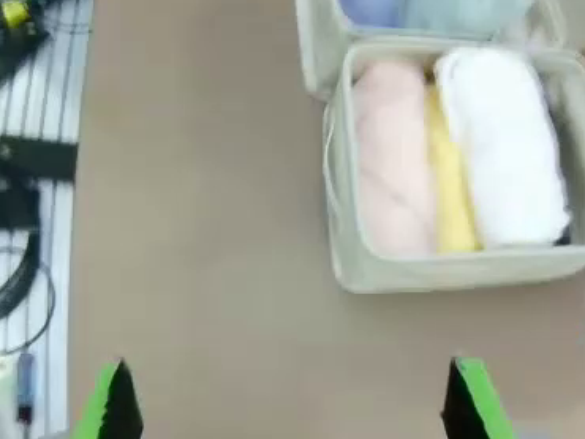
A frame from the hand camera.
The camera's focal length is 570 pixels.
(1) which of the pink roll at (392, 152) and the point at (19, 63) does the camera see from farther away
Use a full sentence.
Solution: Looking at the pink roll at (392, 152) and the point at (19, 63), the one further back is the point at (19, 63).
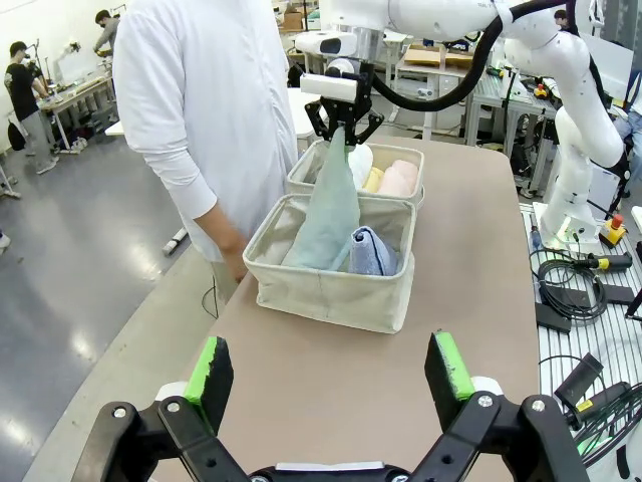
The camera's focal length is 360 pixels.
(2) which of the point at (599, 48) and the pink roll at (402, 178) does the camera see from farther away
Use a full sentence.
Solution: Looking at the point at (599, 48) and the pink roll at (402, 178), the one further back is the point at (599, 48).
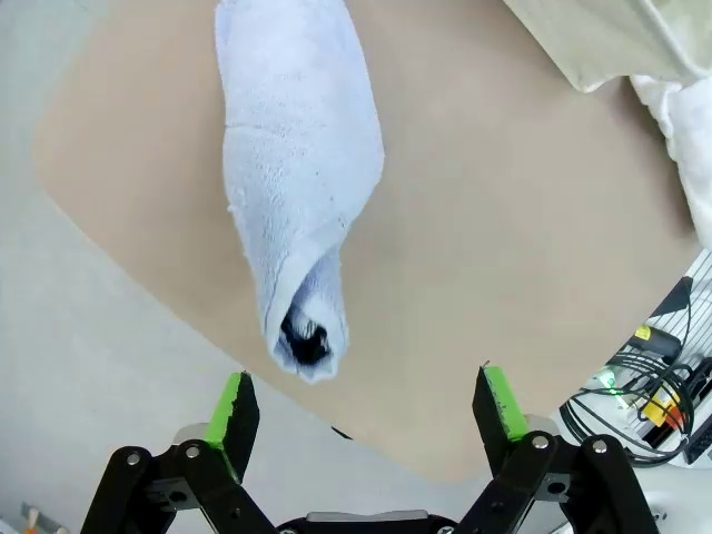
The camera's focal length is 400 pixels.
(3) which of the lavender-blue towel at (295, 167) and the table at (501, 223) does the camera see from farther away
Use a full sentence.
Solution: Looking at the lavender-blue towel at (295, 167) and the table at (501, 223), the one further back is the table.
